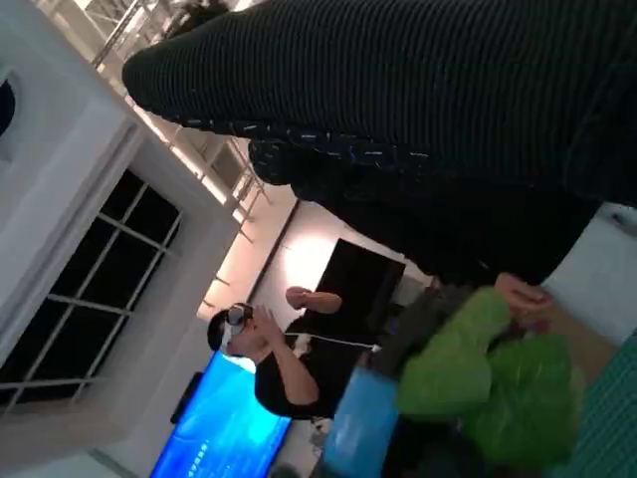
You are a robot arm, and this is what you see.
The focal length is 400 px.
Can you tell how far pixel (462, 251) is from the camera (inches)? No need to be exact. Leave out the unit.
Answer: 30
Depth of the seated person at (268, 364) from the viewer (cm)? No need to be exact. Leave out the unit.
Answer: 130
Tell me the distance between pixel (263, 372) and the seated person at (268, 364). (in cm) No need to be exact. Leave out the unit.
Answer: 3
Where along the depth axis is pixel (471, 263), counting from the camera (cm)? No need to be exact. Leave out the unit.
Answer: 76
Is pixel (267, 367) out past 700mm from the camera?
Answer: Yes
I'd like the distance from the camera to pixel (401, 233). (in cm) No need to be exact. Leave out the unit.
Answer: 76
